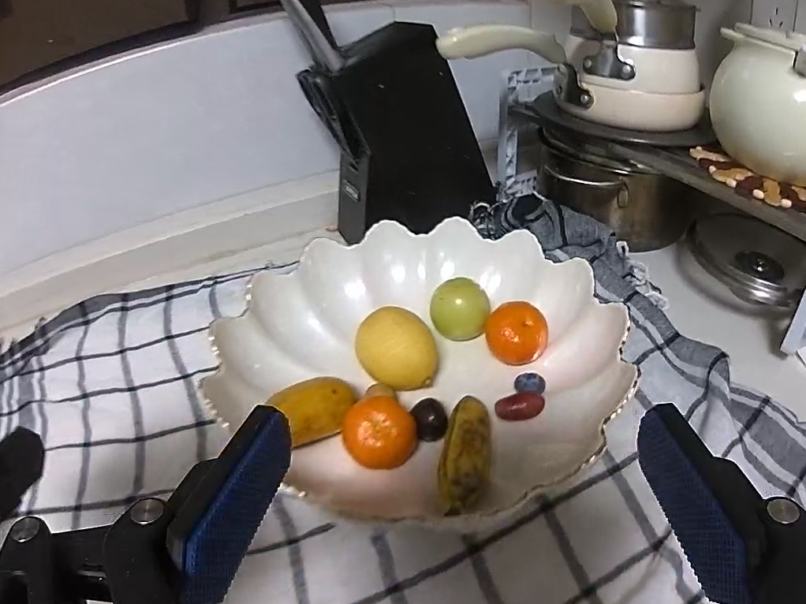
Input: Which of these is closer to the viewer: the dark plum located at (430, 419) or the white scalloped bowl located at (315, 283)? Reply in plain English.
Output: Between the dark plum located at (430, 419) and the white scalloped bowl located at (315, 283), the one that comes first in depth is the dark plum.
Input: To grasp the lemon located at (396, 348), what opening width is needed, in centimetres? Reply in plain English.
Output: The estimated width of the lemon located at (396, 348) is 5.4 cm.
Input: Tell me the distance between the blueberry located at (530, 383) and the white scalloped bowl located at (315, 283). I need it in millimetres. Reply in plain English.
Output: Straight-line distance, the blueberry located at (530, 383) to the white scalloped bowl located at (315, 283): 195 mm.
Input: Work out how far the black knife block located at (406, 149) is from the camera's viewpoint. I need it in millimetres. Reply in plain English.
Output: The distance between the lens and the black knife block located at (406, 149) is 456 mm.
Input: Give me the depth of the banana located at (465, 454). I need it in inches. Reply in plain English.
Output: The range from the camera to the banana located at (465, 454) is 10.4 in.
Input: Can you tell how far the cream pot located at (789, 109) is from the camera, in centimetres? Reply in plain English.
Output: In camera coordinates, the cream pot located at (789, 109) has a depth of 32.5 cm.
